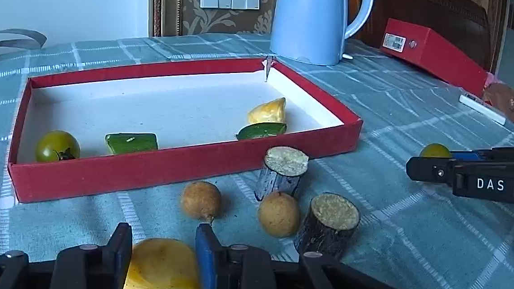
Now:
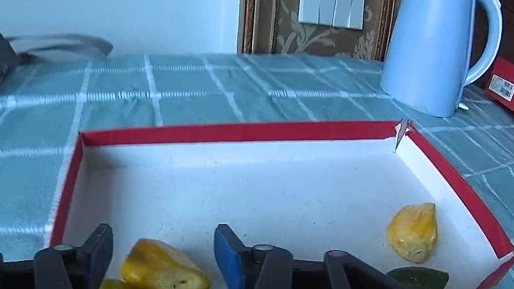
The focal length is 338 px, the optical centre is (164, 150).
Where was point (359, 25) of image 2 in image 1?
[257, 6]
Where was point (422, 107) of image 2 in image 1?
[305, 59]
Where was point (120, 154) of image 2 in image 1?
[56, 93]
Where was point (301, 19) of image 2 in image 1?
[202, 5]
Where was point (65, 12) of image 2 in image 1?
[6, 15]
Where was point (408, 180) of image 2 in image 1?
[274, 96]
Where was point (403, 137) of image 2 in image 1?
[270, 69]
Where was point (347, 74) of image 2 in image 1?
[240, 43]
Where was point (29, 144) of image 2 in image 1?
out of view
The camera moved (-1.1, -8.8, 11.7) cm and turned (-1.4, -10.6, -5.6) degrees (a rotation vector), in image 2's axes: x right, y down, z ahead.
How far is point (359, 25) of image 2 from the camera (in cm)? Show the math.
In image 1: (257, 6)
Lens distortion: too large to triangulate
Depth by eye ≈ 63.0 cm
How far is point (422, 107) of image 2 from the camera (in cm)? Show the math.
In image 1: (305, 59)
Lens distortion: too large to triangulate
Depth by eye ≈ 40.0 cm
